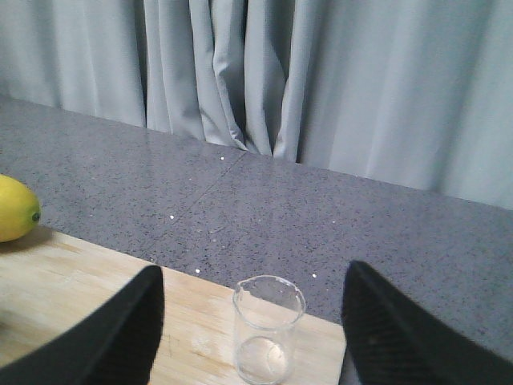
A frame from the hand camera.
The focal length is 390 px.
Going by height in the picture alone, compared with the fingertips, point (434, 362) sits lower.
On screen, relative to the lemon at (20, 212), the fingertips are lower.
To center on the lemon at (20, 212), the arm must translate left.
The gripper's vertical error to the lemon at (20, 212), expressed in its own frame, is 8.1 centimeters down.
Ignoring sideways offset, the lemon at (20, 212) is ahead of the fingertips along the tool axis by 23.3 centimeters.
